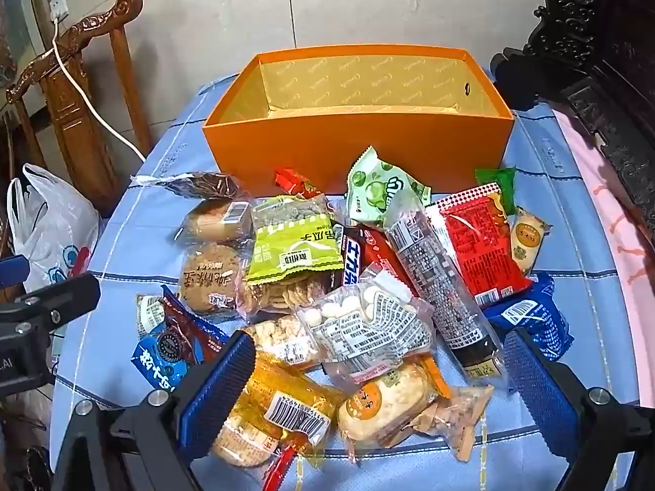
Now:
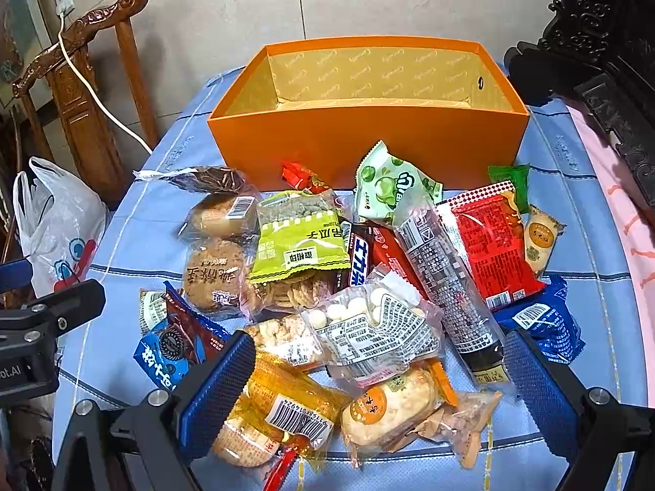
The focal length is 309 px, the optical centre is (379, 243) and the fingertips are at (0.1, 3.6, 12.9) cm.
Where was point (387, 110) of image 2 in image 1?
[377, 117]
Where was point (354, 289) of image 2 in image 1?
[348, 288]
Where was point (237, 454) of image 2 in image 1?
[236, 453]
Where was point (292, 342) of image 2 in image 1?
[288, 342]
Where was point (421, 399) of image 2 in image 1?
[415, 393]
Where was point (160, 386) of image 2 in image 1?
[159, 388]
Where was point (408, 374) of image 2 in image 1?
[401, 368]
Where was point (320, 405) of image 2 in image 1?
[317, 401]
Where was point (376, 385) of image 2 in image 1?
[371, 380]
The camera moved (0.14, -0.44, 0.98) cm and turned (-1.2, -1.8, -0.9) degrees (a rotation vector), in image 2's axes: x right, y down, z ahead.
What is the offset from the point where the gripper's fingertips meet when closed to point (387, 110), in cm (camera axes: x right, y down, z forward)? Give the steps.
Match in image 1: (377, 117)
Lens distortion: small
Corrected for the turn = (377, 117) rotated by (1.2, 1.8, 0.9) degrees = (389, 109)
Disparity in x = 389 − 387 = 2 px, too small to triangulate
Depth ≈ 26.4 cm
Right of the camera ≈ 0.7 cm
Down from the camera ≈ -12.1 cm
Offset = (right, down, depth) − fingertips = (0.7, -12.1, 26.4) − (0.1, 3.6, 12.9) = (0.6, -15.7, 13.5) cm
Would the fingertips close on that exact spot? no
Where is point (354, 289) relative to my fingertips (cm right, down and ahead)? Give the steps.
Match in image 1: (348, 288)
Lens distortion: small
Corrected for the turn = (348, 288) rotated by (1.2, 1.8, 0.9) degrees = (357, 281)
Disparity in y = 281 − 289 = -8 px, too small to triangulate
Depth ≈ 20.6 cm
Right of the camera = (x − centre x) × depth / focal length = (354 − 379) × 20.6 / 309 = -1.7 cm
Down from the camera = (y − centre y) × depth / focal length = (289 − 243) × 20.6 / 309 = 3.1 cm
Offset = (right, down, depth) − fingertips = (-1.7, 3.1, 20.6) − (0.1, 3.6, 12.9) = (-1.8, -0.5, 7.7) cm
Would the fingertips close on that exact spot? no
